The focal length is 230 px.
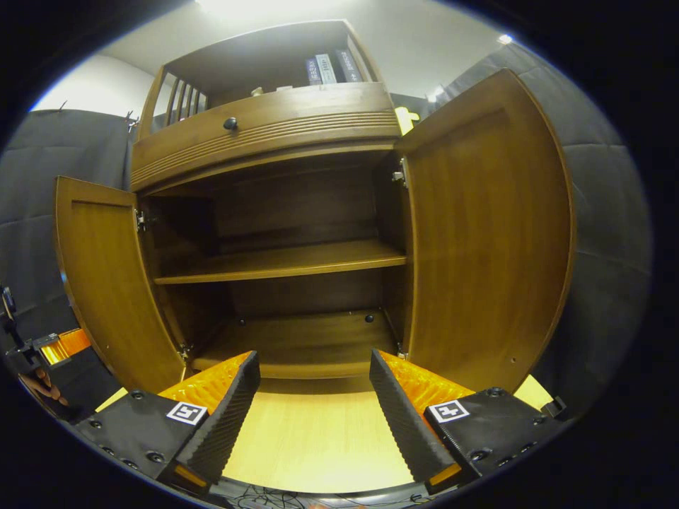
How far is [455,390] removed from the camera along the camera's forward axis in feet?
0.26

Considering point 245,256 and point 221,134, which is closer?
point 221,134

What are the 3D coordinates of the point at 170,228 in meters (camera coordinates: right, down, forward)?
(-0.369, -0.069, 0.396)

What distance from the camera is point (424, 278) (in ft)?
1.03

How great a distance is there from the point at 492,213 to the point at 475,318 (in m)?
0.11

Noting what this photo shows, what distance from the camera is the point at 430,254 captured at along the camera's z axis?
0.933ft

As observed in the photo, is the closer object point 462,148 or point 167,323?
point 462,148

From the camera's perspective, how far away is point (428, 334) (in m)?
0.30

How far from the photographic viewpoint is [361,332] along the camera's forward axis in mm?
583

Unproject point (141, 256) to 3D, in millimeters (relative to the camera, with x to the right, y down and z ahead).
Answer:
(-366, 2, 303)

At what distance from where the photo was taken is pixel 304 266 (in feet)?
1.16

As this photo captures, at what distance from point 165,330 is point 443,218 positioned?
21.01 inches

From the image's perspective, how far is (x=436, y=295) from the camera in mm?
277

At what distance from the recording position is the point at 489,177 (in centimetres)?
14.1

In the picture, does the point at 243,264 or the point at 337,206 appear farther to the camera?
the point at 337,206

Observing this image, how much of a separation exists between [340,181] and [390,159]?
9.63 inches

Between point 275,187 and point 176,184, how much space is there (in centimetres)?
29.5
